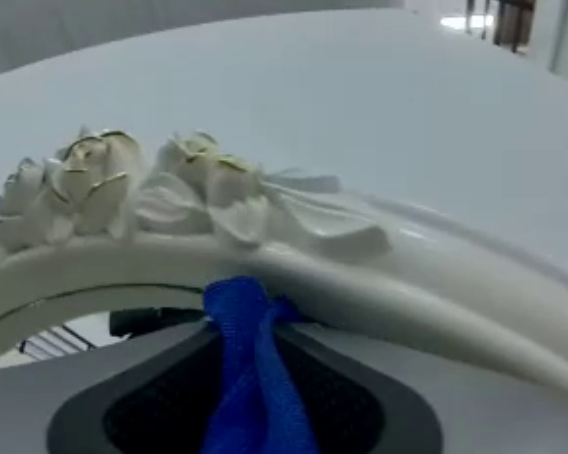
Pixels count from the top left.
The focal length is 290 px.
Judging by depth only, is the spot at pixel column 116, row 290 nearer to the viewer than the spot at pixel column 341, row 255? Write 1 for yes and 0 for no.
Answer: 0
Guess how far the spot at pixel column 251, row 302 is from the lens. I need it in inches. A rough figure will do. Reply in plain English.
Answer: The camera sees the spot at pixel column 251, row 302 at a depth of 5 inches.
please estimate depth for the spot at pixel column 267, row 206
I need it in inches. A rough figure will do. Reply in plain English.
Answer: From the viewpoint of this photo, the spot at pixel column 267, row 206 is 5 inches away.
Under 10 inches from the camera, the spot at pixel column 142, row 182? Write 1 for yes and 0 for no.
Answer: 1
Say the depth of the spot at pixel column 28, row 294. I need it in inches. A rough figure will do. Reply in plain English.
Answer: The spot at pixel column 28, row 294 is at a depth of 5 inches.
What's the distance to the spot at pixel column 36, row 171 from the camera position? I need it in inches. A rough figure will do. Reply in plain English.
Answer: The depth at the spot at pixel column 36, row 171 is 5 inches.
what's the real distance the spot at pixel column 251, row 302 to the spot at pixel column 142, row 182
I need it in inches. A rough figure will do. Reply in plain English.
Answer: A string stretched from the spot at pixel column 251, row 302 to the spot at pixel column 142, row 182 would measure 3 inches.
